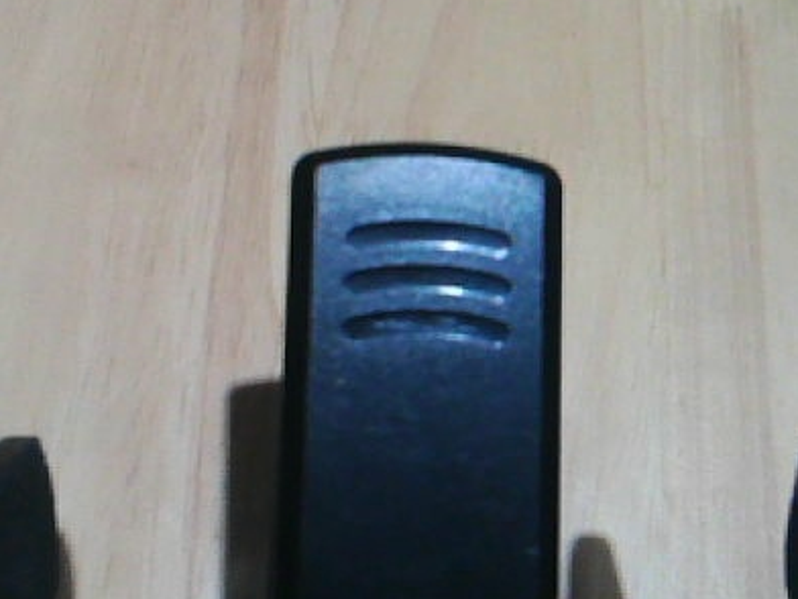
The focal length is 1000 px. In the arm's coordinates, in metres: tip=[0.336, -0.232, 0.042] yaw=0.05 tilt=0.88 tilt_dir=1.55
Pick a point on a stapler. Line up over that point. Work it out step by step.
Stapler: pixel (424, 459)
Spot straight below the gripper: (427, 504)
Gap right in the image ≈ -0.002 m
Gap up in the image ≈ 0.001 m
Image right, in the arm's axes = (cos(yaw), sin(yaw)) = (cos(0.05), sin(0.05)) = (0.999, 0.050)
Image up, in the arm's axes = (-sin(yaw), cos(yaw)) = (-0.050, 0.999)
Move = gap right · image right + gap up · image up = -0.002 · (0.999, 0.050) + 0.001 · (-0.050, 0.999) = (-0.002, 0.001) m
New position = tip + move = (0.336, -0.232) + (-0.002, 0.001) = (0.334, -0.231) m
Distance to move = √((-0.002)² + 0.001²) = 0.002 m
Lined up already (within 0.02 m)? 0.002 < 0.02, so yes
